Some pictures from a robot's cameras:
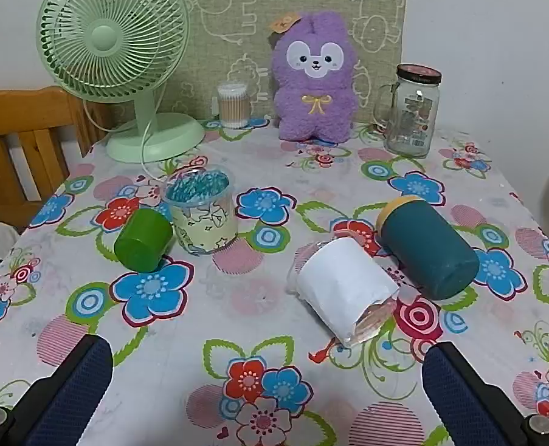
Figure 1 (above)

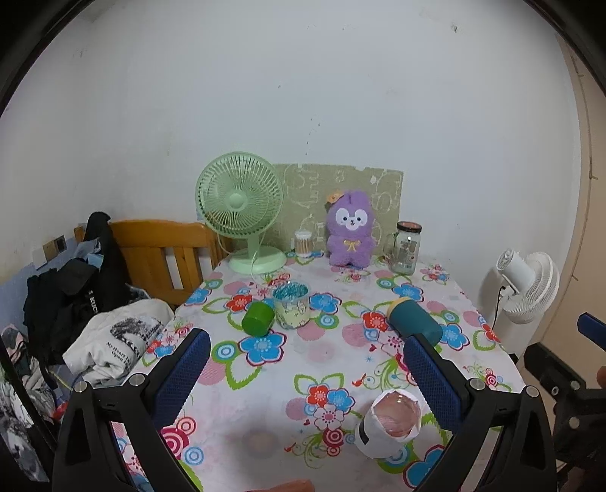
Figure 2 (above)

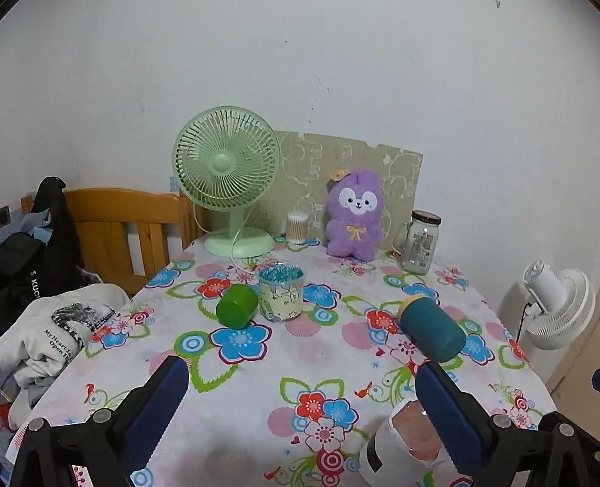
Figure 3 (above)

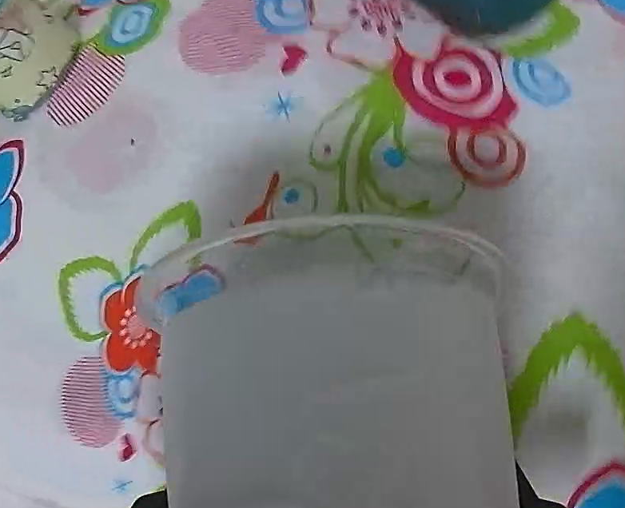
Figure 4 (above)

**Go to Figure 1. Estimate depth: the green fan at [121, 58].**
Approx. 0.425 meters

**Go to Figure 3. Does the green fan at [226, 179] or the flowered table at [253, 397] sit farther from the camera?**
The green fan

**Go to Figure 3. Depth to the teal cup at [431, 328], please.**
Approx. 0.337 meters

